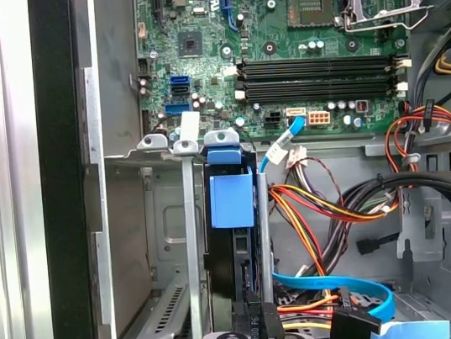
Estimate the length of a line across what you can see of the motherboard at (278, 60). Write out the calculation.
Physical size ≈ 23.0 cm
Edge pixels: (138, 60), (398, 60)
Size in the image = 398 − 138 = 260 px
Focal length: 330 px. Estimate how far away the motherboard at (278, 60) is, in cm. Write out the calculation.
Distance from the camera = focal length × physical size / size in the image = 330 × 23.0 / 260 = 29.2 cm
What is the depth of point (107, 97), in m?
0.23
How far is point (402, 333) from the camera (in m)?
0.12
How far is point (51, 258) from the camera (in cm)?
15.1
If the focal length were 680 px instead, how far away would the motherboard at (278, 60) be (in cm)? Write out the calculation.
Distance from the camera = focal length × physical size / size in the image = 680 × 23.0 / 260 = 60.2 cm
